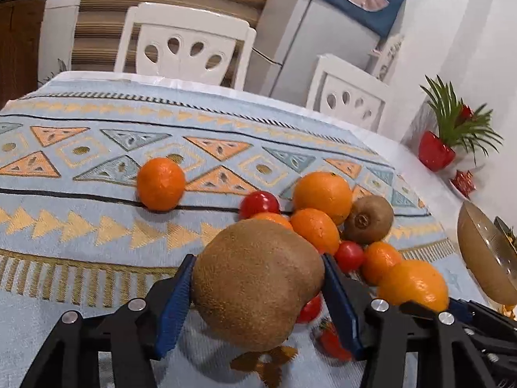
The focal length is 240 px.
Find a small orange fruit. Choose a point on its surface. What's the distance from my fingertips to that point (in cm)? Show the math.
Where the fingertips would meet: pixel (256, 261), depth ~ 13.1 cm
Small orange fruit: pixel (161, 182), depth ~ 16.5 cm
Forward = object depth - fingertip depth = 16.5 - 13.1 = 3.4 cm
Right of the fingertips ~ -6.8 cm
Down from the fingertips ~ -4.6 cm
Distance = sqrt(forward**2 + right**2 + down**2) = sqrt(3.4**2 + (-6.8)**2 + (-4.6)**2) = 8.9 cm
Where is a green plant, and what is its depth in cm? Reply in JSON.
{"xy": [458, 134], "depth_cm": 61.2}
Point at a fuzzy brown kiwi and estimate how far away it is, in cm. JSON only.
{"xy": [255, 276], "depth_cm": 8.9}
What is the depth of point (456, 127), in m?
0.61
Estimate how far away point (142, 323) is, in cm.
6.8
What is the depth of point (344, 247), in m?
0.19
